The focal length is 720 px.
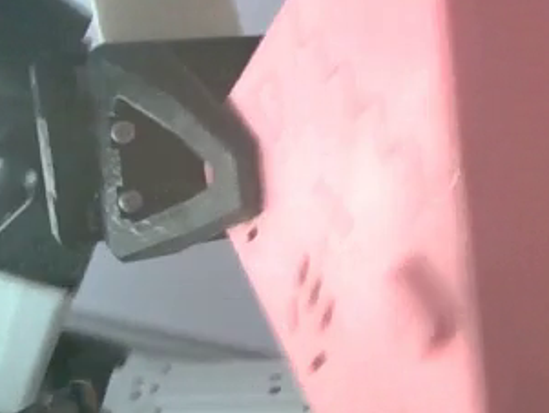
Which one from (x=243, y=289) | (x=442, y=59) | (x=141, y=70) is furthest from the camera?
(x=243, y=289)

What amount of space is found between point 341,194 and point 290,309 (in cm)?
4.4

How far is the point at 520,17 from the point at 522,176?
0.072 feet

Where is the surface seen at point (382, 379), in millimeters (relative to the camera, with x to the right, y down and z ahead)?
(19, 30, 124)

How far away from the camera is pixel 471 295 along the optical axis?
0.316 feet

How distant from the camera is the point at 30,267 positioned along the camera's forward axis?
0.38 meters

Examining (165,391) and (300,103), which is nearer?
(300,103)

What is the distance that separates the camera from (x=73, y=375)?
0.55 metres

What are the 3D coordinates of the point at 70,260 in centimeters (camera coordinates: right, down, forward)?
(-10.0, 2.6, 37.4)

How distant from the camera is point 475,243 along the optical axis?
0.10 metres

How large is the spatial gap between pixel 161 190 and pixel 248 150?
0.198 ft

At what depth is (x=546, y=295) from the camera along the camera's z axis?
0.327ft

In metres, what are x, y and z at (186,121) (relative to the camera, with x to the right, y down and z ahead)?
(-0.022, -0.022, 0.185)

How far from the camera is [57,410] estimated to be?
8.7 centimetres

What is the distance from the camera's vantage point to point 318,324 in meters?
0.15

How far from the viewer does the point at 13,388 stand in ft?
1.60

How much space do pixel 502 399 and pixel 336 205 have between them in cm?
4.7

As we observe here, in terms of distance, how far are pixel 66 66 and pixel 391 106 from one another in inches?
6.22

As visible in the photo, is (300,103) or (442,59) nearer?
(442,59)

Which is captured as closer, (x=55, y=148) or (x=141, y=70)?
(x=141, y=70)

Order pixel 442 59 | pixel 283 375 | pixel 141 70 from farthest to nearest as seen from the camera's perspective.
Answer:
pixel 283 375 → pixel 141 70 → pixel 442 59

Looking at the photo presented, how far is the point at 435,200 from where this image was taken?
10.0 cm

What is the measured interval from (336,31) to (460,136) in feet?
0.12
